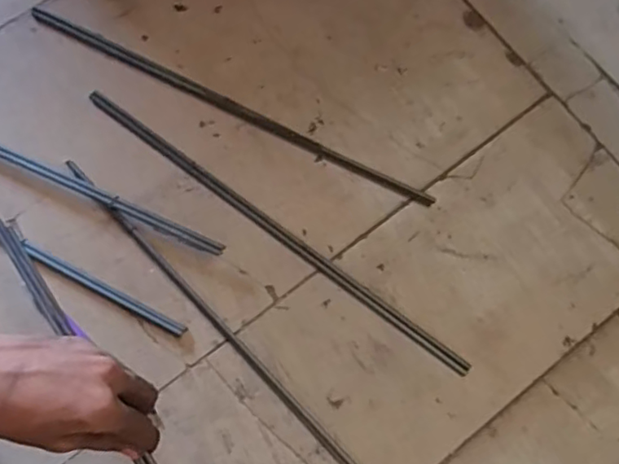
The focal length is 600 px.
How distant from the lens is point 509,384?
491 millimetres

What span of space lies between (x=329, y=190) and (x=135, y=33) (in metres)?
0.23

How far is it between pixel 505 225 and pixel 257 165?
0.22 metres

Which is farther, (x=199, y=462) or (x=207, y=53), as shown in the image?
(x=207, y=53)

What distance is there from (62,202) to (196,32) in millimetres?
196

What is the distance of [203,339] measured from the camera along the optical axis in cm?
48.5

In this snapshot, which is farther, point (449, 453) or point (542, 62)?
point (542, 62)

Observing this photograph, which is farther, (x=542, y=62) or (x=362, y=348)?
(x=542, y=62)

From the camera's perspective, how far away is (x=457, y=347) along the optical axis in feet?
1.63

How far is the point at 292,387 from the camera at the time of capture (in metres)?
0.48

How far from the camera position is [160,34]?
546 mm

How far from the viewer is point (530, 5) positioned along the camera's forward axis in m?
0.58

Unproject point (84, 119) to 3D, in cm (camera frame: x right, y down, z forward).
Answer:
(-20.1, -10.1, 52.8)

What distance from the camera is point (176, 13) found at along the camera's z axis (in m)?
0.55

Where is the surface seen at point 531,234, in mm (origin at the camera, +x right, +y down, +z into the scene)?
(191, 3, 524)

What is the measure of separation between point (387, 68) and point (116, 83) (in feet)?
0.80

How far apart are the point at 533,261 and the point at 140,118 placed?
1.190ft

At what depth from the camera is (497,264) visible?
51.7 cm

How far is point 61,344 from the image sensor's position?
0.39 meters

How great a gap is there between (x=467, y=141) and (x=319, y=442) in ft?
0.95

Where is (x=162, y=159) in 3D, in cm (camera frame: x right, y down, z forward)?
(-12.7, -6.2, 51.5)
